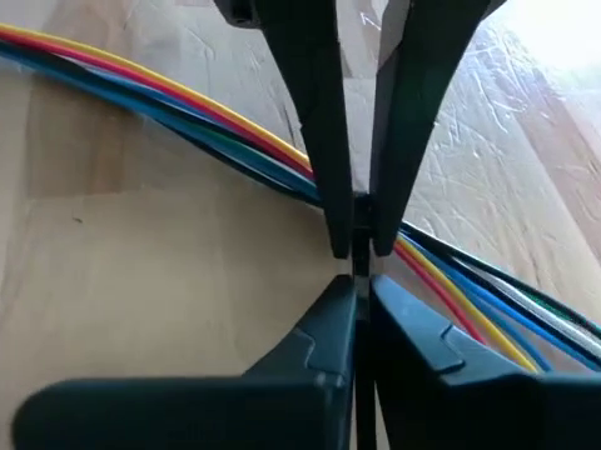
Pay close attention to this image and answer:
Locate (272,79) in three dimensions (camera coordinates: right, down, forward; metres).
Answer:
(-0.010, -0.054, 0.152)

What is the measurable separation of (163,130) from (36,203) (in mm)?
41

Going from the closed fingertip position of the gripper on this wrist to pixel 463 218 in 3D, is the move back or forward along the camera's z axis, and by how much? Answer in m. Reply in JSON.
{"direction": "forward", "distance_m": 0.026}

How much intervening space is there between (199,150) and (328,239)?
5.0cm

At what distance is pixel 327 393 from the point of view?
34mm

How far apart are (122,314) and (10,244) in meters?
0.035

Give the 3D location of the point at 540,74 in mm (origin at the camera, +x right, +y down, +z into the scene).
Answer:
(112, -70, 182)

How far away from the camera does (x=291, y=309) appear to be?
0.360ft

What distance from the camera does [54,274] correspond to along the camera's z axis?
0.105 meters

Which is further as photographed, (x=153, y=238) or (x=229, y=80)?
(x=229, y=80)

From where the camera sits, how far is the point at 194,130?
0.129 metres

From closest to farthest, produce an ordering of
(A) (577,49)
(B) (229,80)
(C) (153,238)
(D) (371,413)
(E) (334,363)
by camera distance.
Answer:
1. (E) (334,363)
2. (D) (371,413)
3. (C) (153,238)
4. (B) (229,80)
5. (A) (577,49)

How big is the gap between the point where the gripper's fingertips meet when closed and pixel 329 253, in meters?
0.018

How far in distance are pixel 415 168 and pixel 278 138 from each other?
51mm

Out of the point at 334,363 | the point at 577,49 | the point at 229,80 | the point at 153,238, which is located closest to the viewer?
the point at 334,363

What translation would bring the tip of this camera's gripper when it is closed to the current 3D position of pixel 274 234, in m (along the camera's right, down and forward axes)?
(-0.025, -0.016, 0.012)

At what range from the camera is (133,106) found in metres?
0.131

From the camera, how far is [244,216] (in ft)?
0.399

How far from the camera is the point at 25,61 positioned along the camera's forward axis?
13.4 cm

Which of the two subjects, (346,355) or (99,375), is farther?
(99,375)

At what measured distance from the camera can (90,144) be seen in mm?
126

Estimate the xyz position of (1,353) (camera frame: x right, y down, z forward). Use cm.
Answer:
(-6.7, 2.9, 9.5)

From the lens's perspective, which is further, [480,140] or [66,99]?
[480,140]

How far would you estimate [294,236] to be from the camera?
12.1 centimetres

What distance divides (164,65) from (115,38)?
2.2 cm

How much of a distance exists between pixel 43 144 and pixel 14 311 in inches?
2.00

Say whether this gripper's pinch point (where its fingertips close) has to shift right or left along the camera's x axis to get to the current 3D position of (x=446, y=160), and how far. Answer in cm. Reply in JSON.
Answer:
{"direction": "right", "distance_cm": 3.6}
